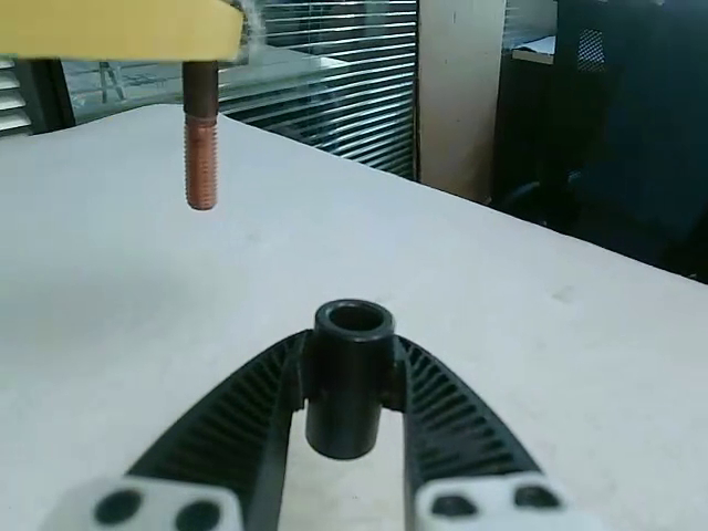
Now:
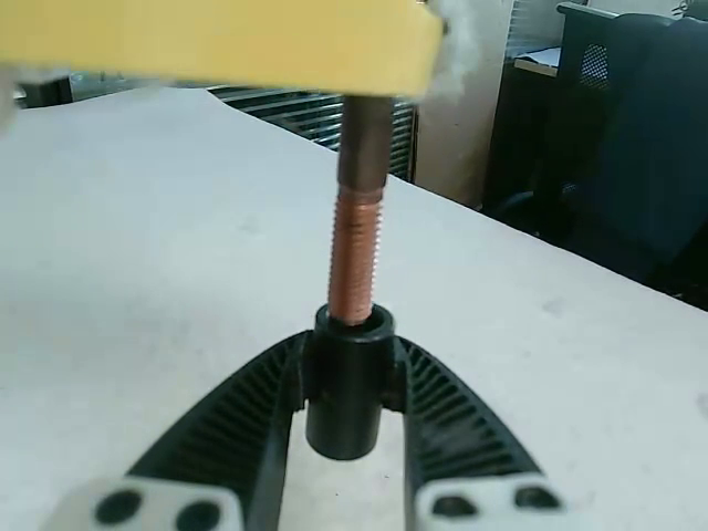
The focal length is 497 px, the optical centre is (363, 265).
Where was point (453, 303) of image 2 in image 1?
[459, 298]
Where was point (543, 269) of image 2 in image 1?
[549, 258]
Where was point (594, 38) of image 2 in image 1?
[588, 23]
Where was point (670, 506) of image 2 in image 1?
[689, 487]
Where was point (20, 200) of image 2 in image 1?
[29, 224]
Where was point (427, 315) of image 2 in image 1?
[434, 311]
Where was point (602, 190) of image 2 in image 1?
[607, 175]
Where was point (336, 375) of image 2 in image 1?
moved
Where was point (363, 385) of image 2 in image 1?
moved
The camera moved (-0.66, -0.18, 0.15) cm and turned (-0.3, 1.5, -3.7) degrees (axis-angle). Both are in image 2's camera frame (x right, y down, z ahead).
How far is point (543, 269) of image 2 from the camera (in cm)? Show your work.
Match in image 1: (549, 258)
Lens distortion: small
Without the rotation = (549, 258) rotated by (0.3, -1.5, 3.7) degrees = (534, 267)
Disparity in x = 534 − 543 = -9 px, too small to triangulate
Estimated depth ≈ 43.2 cm
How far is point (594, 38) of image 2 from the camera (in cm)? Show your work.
Match in image 1: (588, 23)
Lens distortion: small
Without the rotation = (588, 23) rotated by (0.3, -1.5, 3.7) degrees = (588, 37)
Disparity in x = 588 − 594 = -6 px, too small to triangulate
Estimated depth ≈ 68.0 cm
